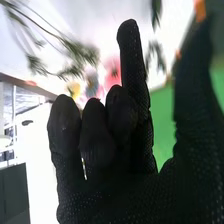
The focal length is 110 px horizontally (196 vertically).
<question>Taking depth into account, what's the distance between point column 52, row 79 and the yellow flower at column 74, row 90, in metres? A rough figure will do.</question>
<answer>~0.06m</answer>
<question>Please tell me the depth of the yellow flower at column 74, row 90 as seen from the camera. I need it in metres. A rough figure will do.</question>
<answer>~0.28m</answer>
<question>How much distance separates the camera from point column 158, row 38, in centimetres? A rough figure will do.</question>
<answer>~20cm</answer>
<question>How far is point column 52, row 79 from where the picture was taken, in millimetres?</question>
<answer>~223mm</answer>
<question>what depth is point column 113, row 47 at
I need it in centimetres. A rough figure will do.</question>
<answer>~19cm</answer>
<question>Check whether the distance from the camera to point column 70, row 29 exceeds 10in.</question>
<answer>No</answer>
